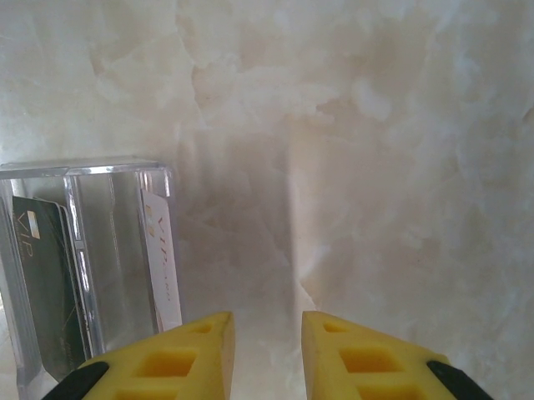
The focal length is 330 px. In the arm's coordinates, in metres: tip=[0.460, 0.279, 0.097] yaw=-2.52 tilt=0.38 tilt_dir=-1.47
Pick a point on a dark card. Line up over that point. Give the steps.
Dark card: at (39, 229)
Where the gripper would land: (237, 250)
Error right in the image ≈ -0.078 m
Error up in the image ≈ 0.022 m
Image right, in the arm's axes = (cos(yaw), sin(yaw)) = (cos(-2.52), sin(-2.52)) = (-0.813, -0.582)
Image up, in the arm's axes = (-sin(yaw), cos(yaw)) = (0.582, -0.813)
Move = error right × image right + error up × image up = -0.078 × (-0.813, -0.582) + 0.022 × (0.582, -0.813) = (0.076, 0.028) m
Target = tip + move = (0.460, 0.279) + (0.076, 0.028) = (0.536, 0.307) m
Length of the move = √(0.076² + 0.028²) = 0.081 m
Lined up before moving (within 0.02 m)? 0.081 ≥ 0.02, so no
